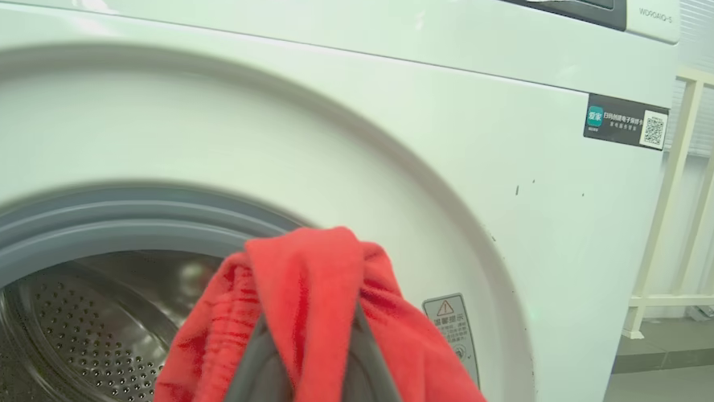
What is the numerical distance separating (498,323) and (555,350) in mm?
39

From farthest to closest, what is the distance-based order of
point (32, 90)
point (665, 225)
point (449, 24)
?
point (665, 225) > point (449, 24) > point (32, 90)

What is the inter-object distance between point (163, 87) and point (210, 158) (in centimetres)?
3.6

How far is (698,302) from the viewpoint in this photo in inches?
56.76

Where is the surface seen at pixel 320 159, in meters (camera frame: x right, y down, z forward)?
(-0.018, -0.020, 0.197)

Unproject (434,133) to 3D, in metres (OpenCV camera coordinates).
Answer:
(0.038, -0.033, 0.205)

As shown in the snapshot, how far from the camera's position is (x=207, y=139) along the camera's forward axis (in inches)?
6.87

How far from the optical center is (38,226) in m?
0.161

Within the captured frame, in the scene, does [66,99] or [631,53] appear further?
[631,53]

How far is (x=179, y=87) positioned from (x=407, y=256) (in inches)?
5.74

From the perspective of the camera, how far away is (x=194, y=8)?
15.7cm

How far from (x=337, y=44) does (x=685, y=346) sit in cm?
165.6

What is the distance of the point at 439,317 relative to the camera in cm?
24.0

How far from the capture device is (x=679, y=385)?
1.305m

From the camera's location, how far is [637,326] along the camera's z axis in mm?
1372

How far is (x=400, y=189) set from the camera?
0.707ft

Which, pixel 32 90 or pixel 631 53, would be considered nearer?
pixel 32 90

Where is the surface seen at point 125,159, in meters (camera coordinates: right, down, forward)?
(-0.102, -0.019, 0.164)

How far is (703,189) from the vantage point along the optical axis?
1373 millimetres

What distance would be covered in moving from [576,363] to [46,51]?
0.326 m

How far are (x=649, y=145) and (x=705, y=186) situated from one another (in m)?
1.472

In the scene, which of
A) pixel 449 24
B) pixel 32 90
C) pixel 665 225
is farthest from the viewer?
pixel 665 225
